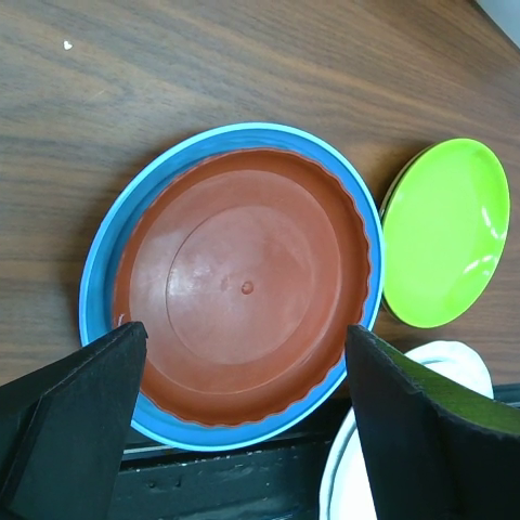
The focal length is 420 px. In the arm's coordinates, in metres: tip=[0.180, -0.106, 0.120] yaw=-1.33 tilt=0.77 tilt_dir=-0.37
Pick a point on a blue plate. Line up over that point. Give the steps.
Blue plate: at (151, 421)
Where the gripper would land: (158, 266)
Offset right in the image ≈ -0.015 m
Offset up in the image ≈ -0.082 m
Image right, in the arm's axes = (cos(yaw), sin(yaw)) = (cos(-1.33), sin(-1.33)) = (0.238, -0.971)
Image up, in the arm's axes = (-sin(yaw), cos(yaw)) = (0.971, 0.238)
Move = offset right * image right + offset up * image up = -0.015 * (0.238, -0.971) + (-0.082) * (0.971, 0.238) = (-0.083, -0.005) m
New position = tip + move = (0.180, -0.106) + (-0.083, -0.005) = (0.097, -0.111) m
Length of the move = sqrt((-0.083)^2 + (-0.005)^2) = 0.083 m
Already lined up (within 0.02 m)? 0.083 >= 0.02, so no
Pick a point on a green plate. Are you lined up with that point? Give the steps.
Green plate: at (447, 205)
Where the gripper would land: (158, 266)
Offset right in the image ≈ 0.238 m
Offset up in the image ≈ 0.025 m
Image right, in the arm's axes = (cos(yaw), sin(yaw)) = (cos(-1.33), sin(-1.33)) = (0.238, -0.971)
Image up, in the arm's axes = (-sin(yaw), cos(yaw)) = (0.971, 0.238)
Move = offset right * image right + offset up * image up = 0.238 * (0.238, -0.971) + 0.025 * (0.971, 0.238) = (0.081, -0.225) m
New position = tip + move = (0.180, -0.106) + (0.081, -0.225) = (0.261, -0.331) m
Length of the move = sqrt(0.081^2 + (-0.225)^2) = 0.239 m
Lined up (within 0.02 m)? 0.239 >= 0.02, so no
